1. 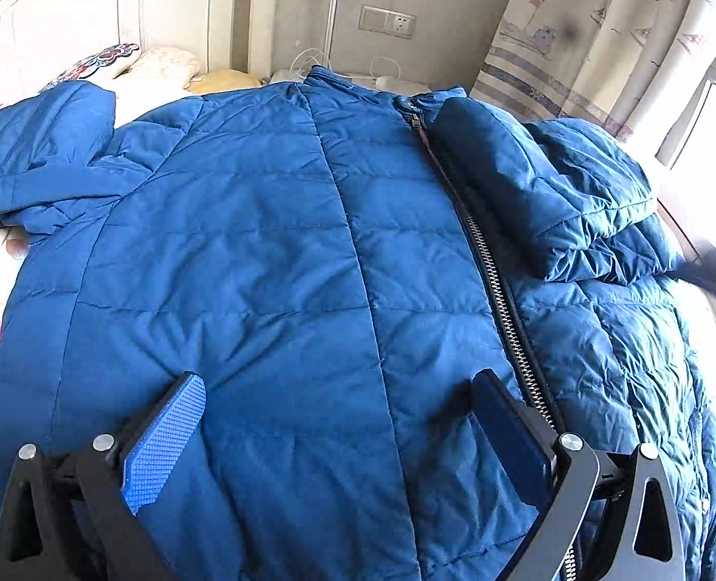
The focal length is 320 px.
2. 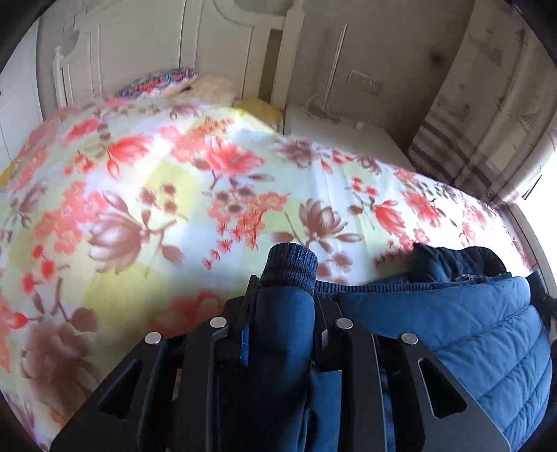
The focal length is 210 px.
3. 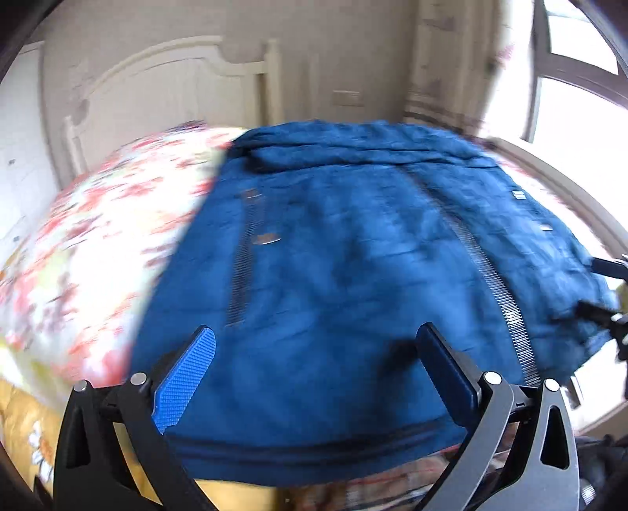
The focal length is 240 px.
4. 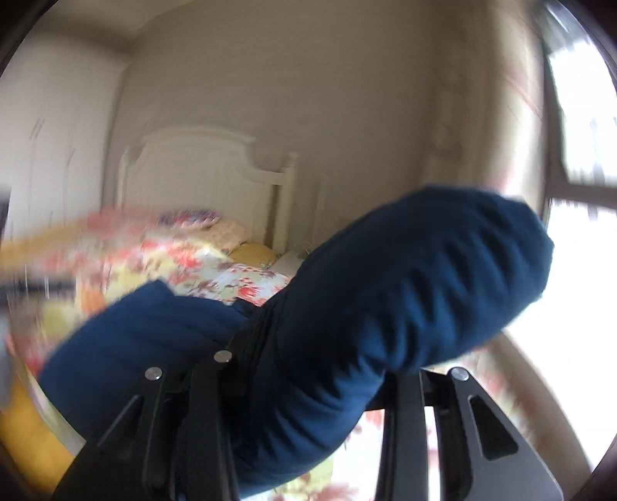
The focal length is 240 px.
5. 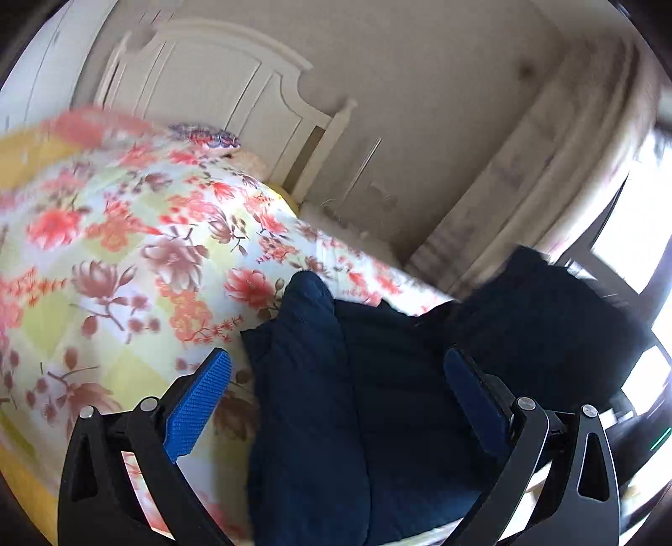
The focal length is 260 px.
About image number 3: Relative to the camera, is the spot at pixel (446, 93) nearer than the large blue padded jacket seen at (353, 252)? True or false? False.
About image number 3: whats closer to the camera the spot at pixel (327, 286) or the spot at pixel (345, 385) The spot at pixel (345, 385).
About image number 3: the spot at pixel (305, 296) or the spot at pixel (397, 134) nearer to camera The spot at pixel (305, 296).
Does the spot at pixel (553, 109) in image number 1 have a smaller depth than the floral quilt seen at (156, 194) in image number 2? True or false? False.
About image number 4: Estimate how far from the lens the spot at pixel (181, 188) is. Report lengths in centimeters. 137.1 centimetres.
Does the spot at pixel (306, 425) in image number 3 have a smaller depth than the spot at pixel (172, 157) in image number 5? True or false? True.
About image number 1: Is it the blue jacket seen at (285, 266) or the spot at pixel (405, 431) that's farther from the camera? The blue jacket seen at (285, 266).
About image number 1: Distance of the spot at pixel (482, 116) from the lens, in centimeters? 18.8 centimetres.
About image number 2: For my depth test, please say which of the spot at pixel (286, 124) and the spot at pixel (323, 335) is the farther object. The spot at pixel (286, 124).
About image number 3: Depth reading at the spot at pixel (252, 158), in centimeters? 32.6 centimetres.
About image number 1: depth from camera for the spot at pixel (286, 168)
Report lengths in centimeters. 18.1 centimetres.
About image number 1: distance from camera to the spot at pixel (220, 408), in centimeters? 9.6 centimetres.
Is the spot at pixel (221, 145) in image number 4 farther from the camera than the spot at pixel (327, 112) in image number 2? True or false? True.
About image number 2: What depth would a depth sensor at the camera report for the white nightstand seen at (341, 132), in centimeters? 75.6 centimetres.
